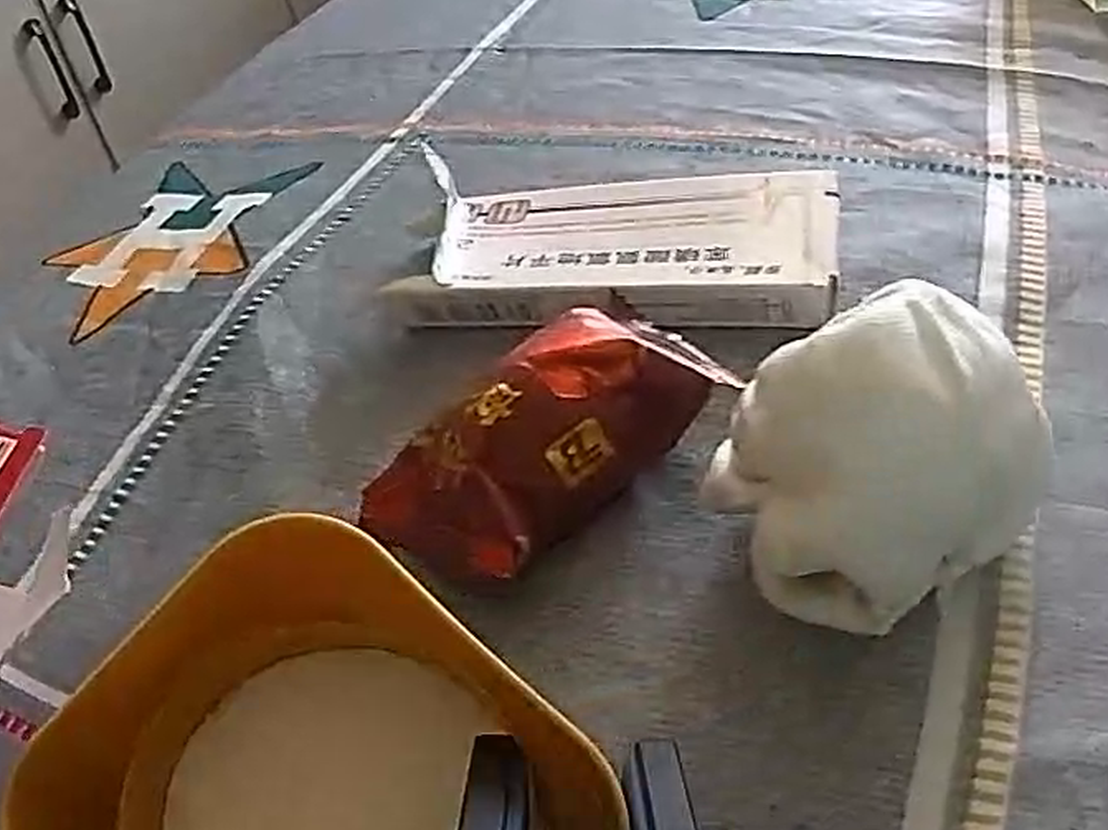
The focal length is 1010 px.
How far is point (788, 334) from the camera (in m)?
0.233
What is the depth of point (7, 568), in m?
0.230
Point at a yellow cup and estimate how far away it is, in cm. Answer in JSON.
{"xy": [314, 768], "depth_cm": 12.0}
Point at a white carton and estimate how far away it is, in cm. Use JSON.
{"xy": [661, 256], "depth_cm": 24.2}
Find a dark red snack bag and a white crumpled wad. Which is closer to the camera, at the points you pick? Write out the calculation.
Dark red snack bag: pixel (545, 438), depth: about 19.0 cm
White crumpled wad: pixel (884, 454), depth: about 14.3 cm
Depths: 14.3 < 19.0
Answer: white crumpled wad
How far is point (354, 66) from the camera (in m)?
0.407
